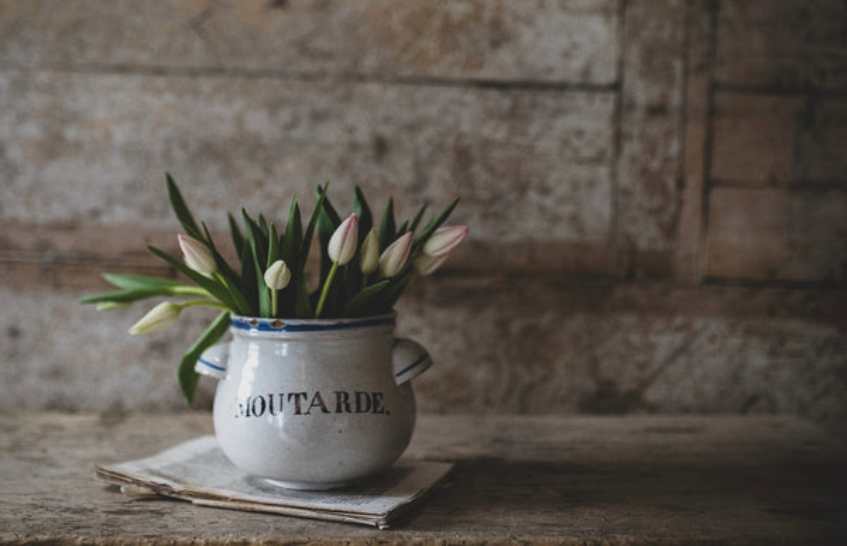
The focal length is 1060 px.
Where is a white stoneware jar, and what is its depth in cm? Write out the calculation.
Position in the image: (314, 397)
Opposite edges: (215, 399), (412, 397)
Span in pixels = √((412 − 215)² + (399 − 397)²) = 197 px
Real span ≈ 16.3 cm
Depth = focal length × real span / span in pixels = 1060 × 16.3 / 197 = 87.7 cm
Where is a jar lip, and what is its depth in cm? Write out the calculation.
Position in the image: (308, 323)
Opposite edges: (230, 325), (393, 322)
Span in pixels = √((393 − 230)² + (325 − 322)²) = 163 px
Real span ≈ 13.4 cm
Depth = focal length × real span / span in pixels = 1060 × 13.4 / 163 = 87.1 cm
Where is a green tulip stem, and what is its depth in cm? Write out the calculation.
Position in the image: (326, 288)
Opposite edges: (315, 318), (336, 261)
Span in pixels = √((336 − 315)² + (318 − 261)²) = 61 px
Real span ≈ 5.0 cm
Depth = focal length × real span / span in pixels = 1060 × 5.0 / 61 = 86.9 cm
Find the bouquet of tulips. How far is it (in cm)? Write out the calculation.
Position in the image: (283, 268)
Opposite edges: (82, 302), (466, 232)
Span in pixels = √((466 − 82)² + (302 − 232)²) = 390 px
Real span ≈ 33.4 cm
Depth = focal length × real span / span in pixels = 1060 × 33.4 / 390 = 90.8 cm
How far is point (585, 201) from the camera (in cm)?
132.8
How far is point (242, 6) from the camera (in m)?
1.293
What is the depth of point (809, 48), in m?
1.328
